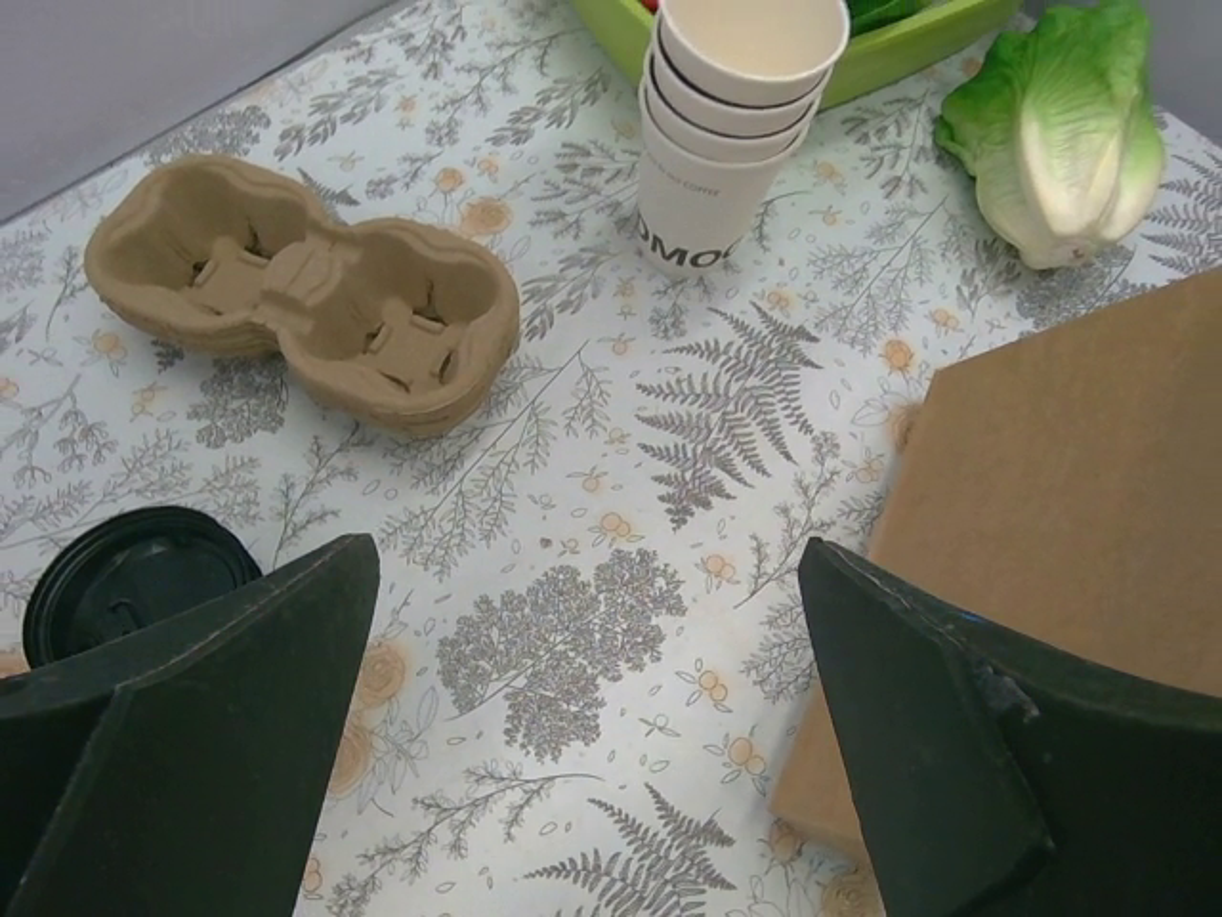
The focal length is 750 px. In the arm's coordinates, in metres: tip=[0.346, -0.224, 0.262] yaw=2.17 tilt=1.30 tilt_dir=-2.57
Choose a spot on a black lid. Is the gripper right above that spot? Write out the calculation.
Black lid: at (159, 562)
Spot straight below the gripper: (545, 702)
Gap right in the picture ≈ -0.182 m
Gap up in the picture ≈ 0.056 m
Picture right, in the arm's axes = (cos(yaw), sin(yaw)) = (cos(2.17), sin(2.17)) = (-0.564, 0.826)
Picture up, in the arm's axes = (-sin(yaw), cos(yaw)) = (-0.826, -0.564)
Move = gap right × picture right + gap up × picture up = -0.182 × (-0.564, 0.826) + 0.056 × (-0.826, -0.564) = (0.056, -0.182) m
Goal = tip + move = (0.346, -0.224) + (0.056, -0.182) = (0.402, -0.406) m
Distance to move = √(0.056² + (-0.182)²) = 0.190 m
Lined up (within 0.02 m)? 0.190 ≥ 0.02, so no
